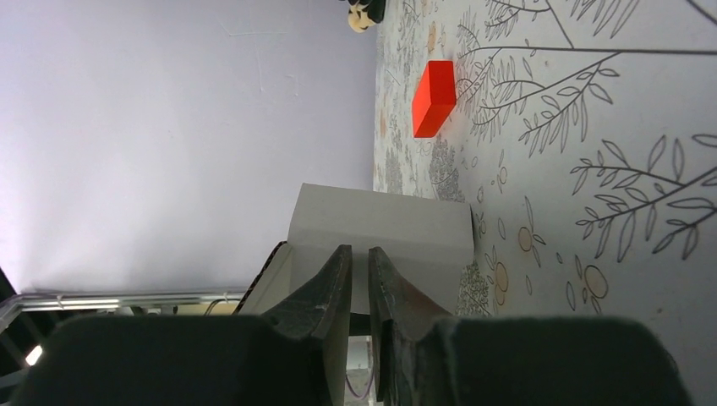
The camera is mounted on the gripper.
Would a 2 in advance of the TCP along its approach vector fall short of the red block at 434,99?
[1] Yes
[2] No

1

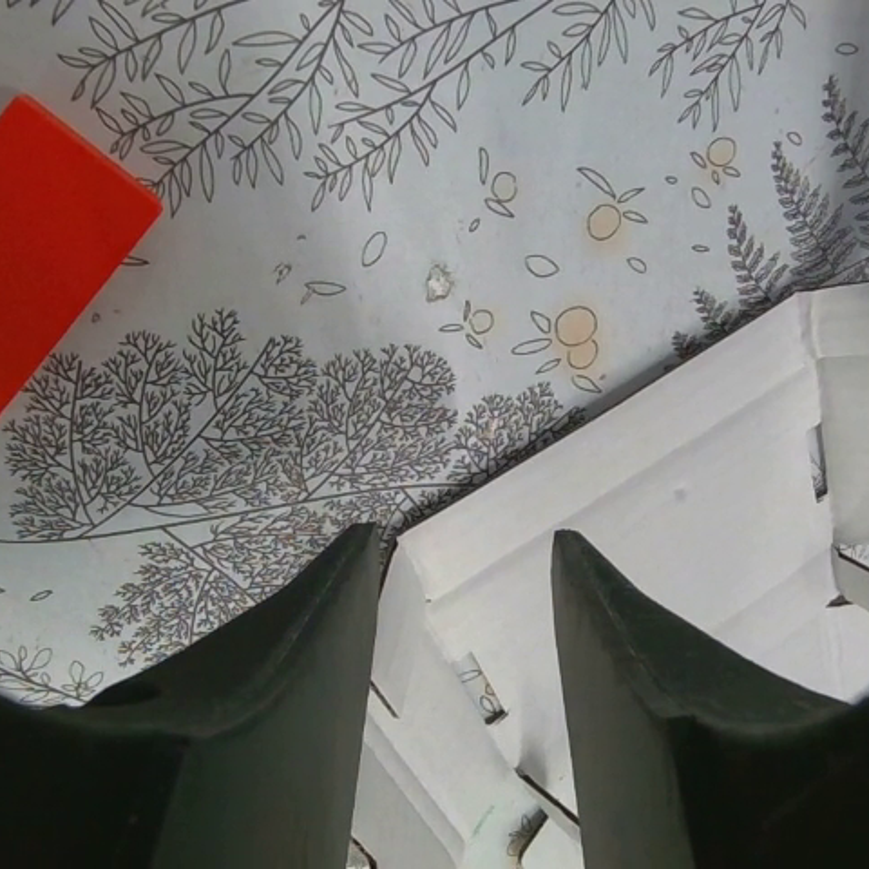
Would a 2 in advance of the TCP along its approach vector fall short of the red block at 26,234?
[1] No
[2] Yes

1

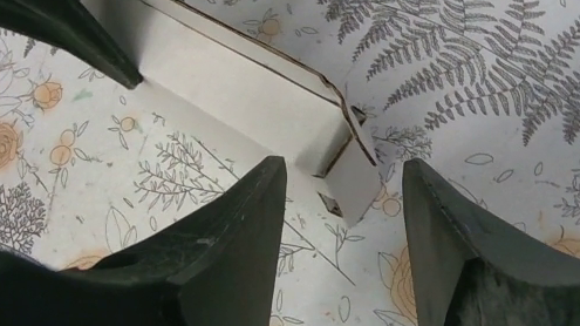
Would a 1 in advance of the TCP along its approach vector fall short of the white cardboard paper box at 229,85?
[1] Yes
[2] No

1

